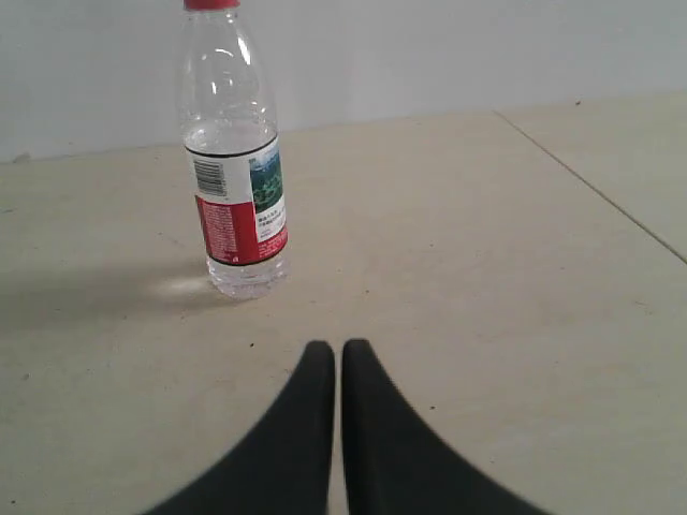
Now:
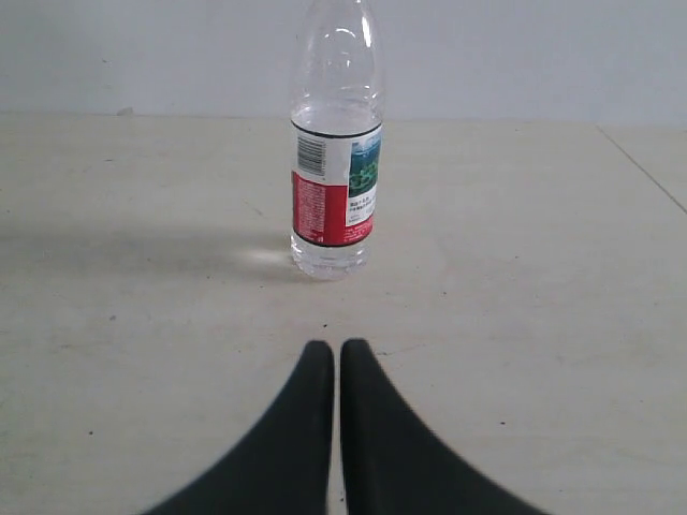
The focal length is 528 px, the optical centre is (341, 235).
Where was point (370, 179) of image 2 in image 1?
[275, 192]
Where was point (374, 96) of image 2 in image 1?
[263, 110]
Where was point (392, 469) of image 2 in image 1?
on the gripper
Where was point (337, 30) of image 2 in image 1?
[214, 51]
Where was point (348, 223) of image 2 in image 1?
[260, 239]
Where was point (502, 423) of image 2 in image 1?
[432, 407]
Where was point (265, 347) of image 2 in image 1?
[193, 377]
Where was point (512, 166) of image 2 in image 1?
[418, 160]
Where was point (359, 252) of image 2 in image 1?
[277, 265]
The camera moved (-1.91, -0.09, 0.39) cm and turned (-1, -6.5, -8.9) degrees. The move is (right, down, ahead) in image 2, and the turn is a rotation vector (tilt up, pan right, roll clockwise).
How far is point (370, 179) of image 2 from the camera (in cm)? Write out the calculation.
Match in image 1: (275, 192)
Lens distortion: small
Corrected for the turn = (275, 192) rotated by (1, 6.5, 8.9) degrees = (343, 178)
Parallax in x = 343 − 370 = -27 px
Pixels from centre = 343 − 341 = 2 px
Depth = (focal length × move right − pixels from centre × move ahead) ÷ parallax = (528 × (-1.91) − 2 × 0.39) ÷ (-27) = (-1008.48 − 0.78) ÷ (-27) = -1009.26 ÷ (-27) = 37.4 cm
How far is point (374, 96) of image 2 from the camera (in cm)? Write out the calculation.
Match in image 1: (263, 110)
Lens distortion: small
Corrected for the turn = (263, 110) rotated by (1, 6.5, 8.9) degrees = (344, 95)
Parallax in x = 344 − 374 = -30 px
Pixels from centre = 344 − 341 = 3 px
Depth = (focal length × move right − pixels from centre × move ahead) ÷ parallax = (528 × (-1.91) − 3 × 0.39) ÷ (-30) = (-1008.48 − 1.17) ÷ (-30) = -1009.65 ÷ (-30) = 33.7 cm
